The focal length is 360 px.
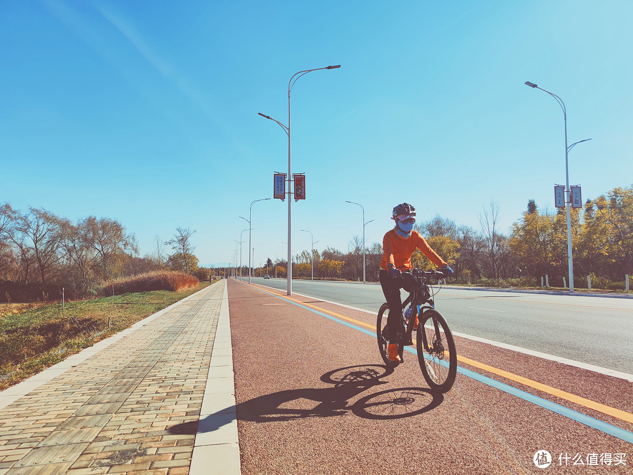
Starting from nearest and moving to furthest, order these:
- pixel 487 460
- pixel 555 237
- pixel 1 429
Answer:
pixel 487 460 < pixel 1 429 < pixel 555 237

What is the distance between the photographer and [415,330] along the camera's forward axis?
4.13m

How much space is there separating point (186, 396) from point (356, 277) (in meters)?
71.4

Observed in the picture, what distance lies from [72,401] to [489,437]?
153 inches

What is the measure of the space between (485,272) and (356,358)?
5584 cm

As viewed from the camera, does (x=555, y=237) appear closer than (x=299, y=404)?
No

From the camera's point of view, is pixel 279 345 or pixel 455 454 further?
pixel 279 345

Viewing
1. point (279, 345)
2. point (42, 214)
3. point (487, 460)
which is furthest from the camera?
point (42, 214)

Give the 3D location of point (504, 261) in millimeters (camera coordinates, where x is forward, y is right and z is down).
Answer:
(53219, 27541, 3566)

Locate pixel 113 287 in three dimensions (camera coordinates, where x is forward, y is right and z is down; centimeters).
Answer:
(2983, -1669, 412)

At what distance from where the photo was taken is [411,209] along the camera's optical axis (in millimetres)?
4375

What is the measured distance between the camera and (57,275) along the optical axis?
41.5 metres

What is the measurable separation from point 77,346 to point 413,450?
6515mm

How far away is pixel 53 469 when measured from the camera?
2.37 metres

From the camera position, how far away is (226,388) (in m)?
4.05

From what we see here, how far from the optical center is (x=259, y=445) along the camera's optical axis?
270 cm

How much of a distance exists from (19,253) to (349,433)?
174ft

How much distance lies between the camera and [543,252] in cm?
3459

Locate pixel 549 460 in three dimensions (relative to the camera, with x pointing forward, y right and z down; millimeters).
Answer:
(2373, 1523, 1458)

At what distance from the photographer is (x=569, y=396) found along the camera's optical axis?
3520mm

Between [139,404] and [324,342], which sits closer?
[139,404]

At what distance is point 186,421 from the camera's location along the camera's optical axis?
315cm

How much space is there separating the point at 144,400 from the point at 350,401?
2.07 m
